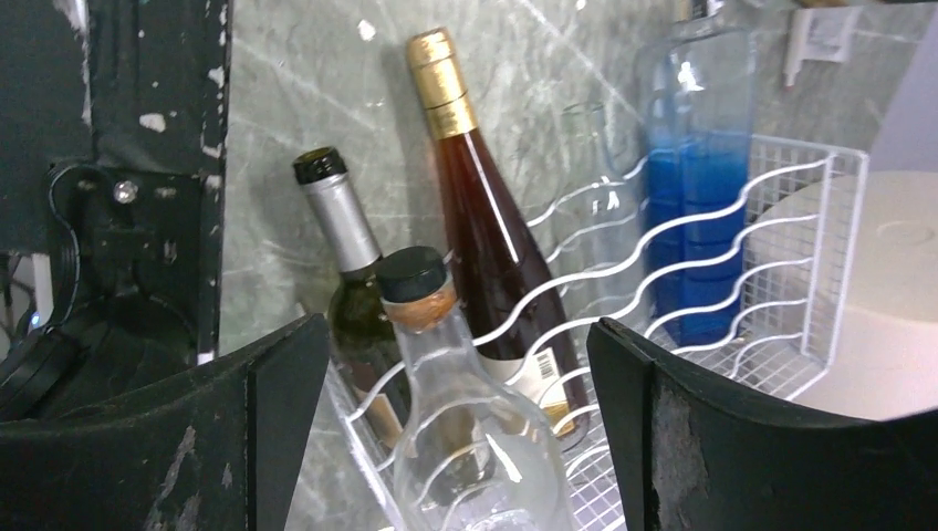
To centre the blue bottle at (695, 66) in the photo, should the camera be panned right or left? Answer: right
Does a push to the left in the image carry the blue bottle at (695, 66) away from or toward the wine bottle at (497, 264)? Answer: toward
Is the pixel column number of the wine rack at (777, 351) higher than that of the image's centre column? Answer: yes
If y increases upward from the bottom of the image, is the y of the blue bottle at (695, 66) minus the y of the wine bottle at (497, 264) positive or negative? Answer: positive
